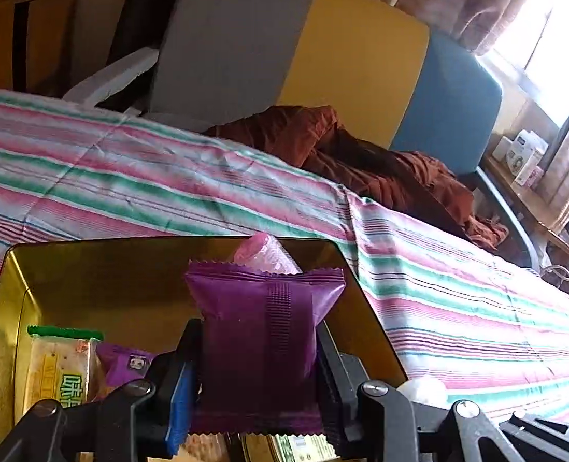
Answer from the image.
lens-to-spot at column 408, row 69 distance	84 cm
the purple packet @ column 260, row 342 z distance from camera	10 cm
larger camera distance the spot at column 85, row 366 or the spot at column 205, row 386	the spot at column 85, row 366
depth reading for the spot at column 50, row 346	16 cm
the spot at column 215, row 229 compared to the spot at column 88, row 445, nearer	the spot at column 88, row 445
